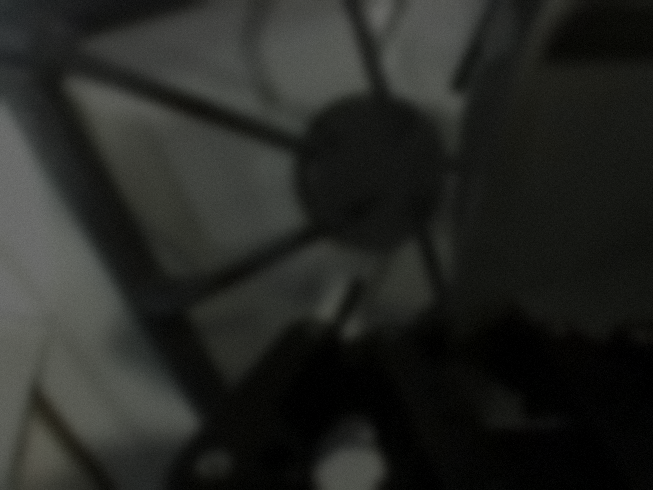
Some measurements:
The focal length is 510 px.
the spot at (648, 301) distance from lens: 22.8cm
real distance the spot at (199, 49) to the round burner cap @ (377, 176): 10.1cm
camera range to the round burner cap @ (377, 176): 26.0cm
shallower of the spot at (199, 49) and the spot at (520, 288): the spot at (520, 288)
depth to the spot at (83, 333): 22.0cm
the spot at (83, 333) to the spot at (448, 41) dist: 23.8cm
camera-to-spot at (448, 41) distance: 28.9cm
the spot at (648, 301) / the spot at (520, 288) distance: 8.1cm
